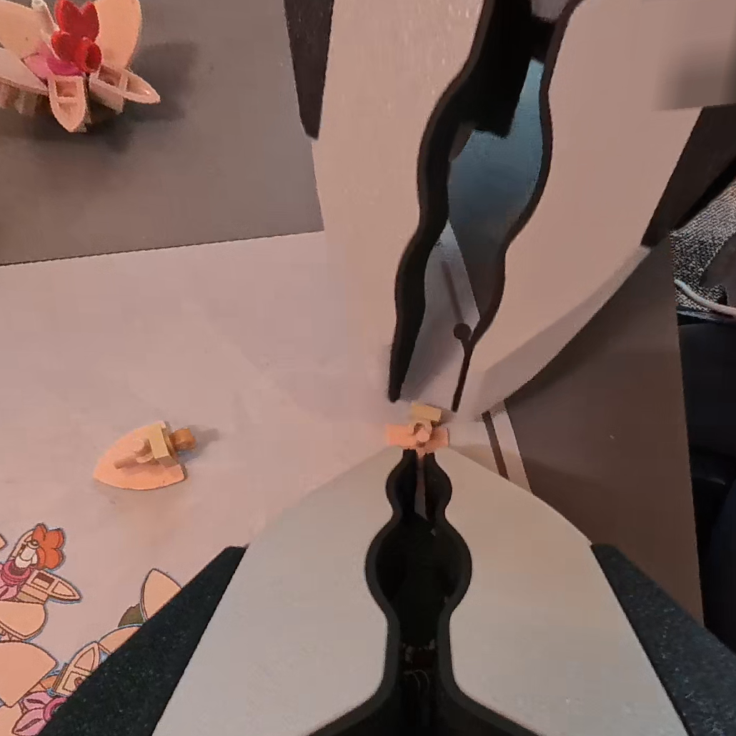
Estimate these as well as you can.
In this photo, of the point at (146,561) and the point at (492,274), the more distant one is the point at (492,274).
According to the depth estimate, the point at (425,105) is 11.8 cm from the camera.
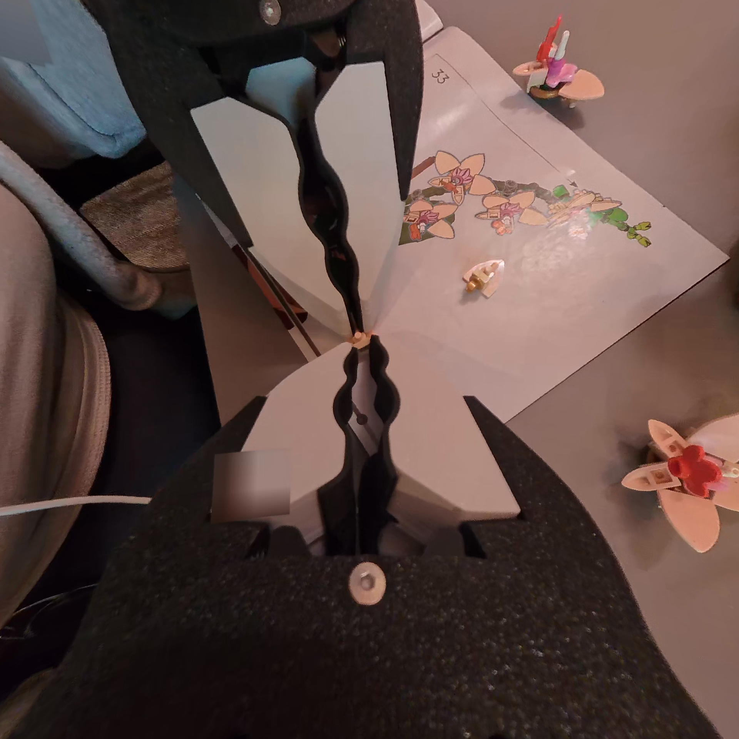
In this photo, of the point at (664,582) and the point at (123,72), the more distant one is the point at (664,582).
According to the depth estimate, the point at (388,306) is 15.4 cm from the camera.
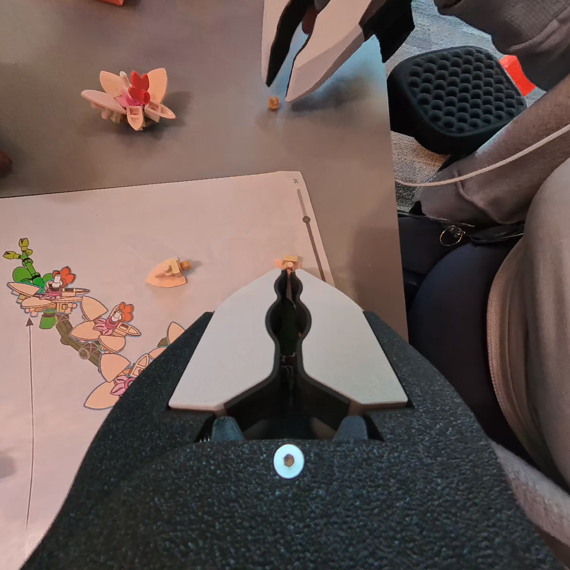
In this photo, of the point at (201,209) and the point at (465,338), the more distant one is the point at (465,338).
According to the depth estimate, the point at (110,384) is 12.1 cm from the camera.
